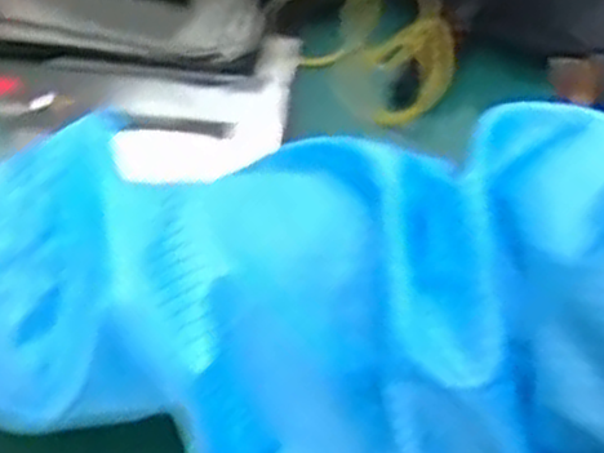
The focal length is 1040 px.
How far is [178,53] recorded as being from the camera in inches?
20.55

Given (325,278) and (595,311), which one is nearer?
(595,311)

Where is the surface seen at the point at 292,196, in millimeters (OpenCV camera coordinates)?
(-4, -11, 381)

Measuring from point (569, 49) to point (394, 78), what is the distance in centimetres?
10.2

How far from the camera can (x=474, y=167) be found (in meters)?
0.365

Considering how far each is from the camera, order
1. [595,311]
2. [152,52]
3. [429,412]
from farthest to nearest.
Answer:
[152,52]
[429,412]
[595,311]

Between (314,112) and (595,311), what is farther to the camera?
(314,112)

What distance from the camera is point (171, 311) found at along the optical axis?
33.3 centimetres

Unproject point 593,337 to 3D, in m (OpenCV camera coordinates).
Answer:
(0.085, 0.032, 0.313)

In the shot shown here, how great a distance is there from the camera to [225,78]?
0.534 m

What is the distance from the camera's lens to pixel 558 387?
0.327m

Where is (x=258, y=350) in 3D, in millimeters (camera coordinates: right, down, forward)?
(-15, 43, 361)

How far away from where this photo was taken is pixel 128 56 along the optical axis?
20.74 inches

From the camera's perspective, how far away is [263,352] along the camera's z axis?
1.187 ft

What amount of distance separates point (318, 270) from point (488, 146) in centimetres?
7.4

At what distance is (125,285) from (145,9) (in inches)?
10.46

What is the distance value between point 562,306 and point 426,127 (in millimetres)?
225

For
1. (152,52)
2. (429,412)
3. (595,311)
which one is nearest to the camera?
(595,311)

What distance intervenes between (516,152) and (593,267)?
70mm

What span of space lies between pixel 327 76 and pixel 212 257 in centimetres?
22.0

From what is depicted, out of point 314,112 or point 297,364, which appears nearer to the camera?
point 297,364

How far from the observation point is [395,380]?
359 millimetres

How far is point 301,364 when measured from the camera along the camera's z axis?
0.363 metres
